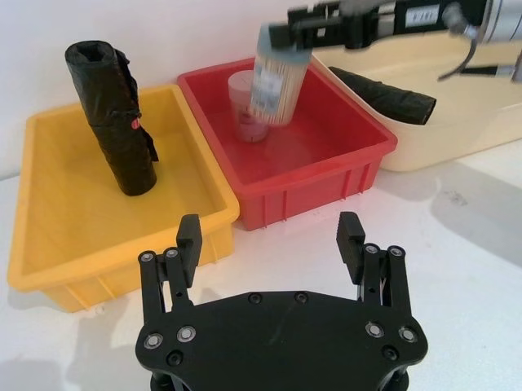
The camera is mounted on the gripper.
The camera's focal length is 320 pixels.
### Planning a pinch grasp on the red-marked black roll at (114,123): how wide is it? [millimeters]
About 50 millimeters

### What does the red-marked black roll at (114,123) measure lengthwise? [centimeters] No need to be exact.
About 17 centimeters

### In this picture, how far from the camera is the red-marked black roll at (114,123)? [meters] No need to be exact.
About 0.31 meters

